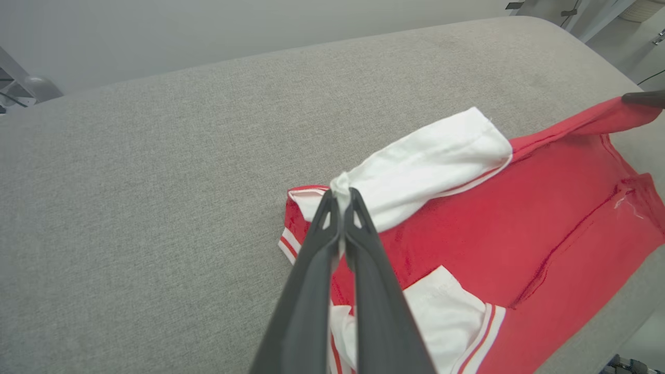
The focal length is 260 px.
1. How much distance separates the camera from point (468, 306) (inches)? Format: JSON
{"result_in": 7.5}
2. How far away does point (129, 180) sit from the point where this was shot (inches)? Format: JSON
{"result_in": 8.6}
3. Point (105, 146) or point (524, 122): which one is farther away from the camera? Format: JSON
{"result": "point (524, 122)"}
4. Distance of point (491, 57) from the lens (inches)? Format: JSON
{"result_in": 15.1}
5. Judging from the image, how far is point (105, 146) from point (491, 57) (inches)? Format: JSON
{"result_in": 20.1}
